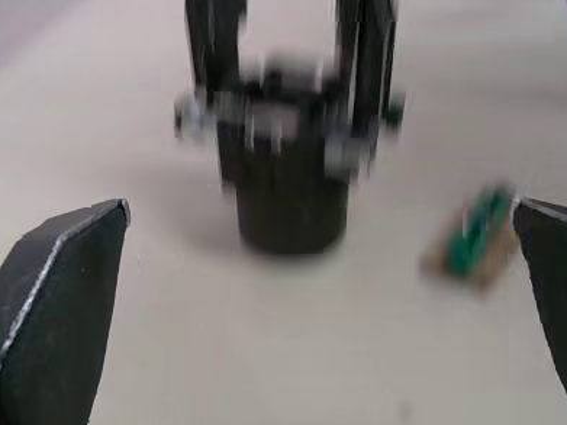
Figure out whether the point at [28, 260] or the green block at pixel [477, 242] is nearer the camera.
Closer: the point at [28, 260]
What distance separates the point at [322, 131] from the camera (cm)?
20.0 cm, roughly.
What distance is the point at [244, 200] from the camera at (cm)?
Estimated at 22.3 cm.
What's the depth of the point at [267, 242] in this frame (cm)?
About 23.3 cm.
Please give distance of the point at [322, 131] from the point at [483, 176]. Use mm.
112 mm
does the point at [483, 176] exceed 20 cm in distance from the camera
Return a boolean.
True
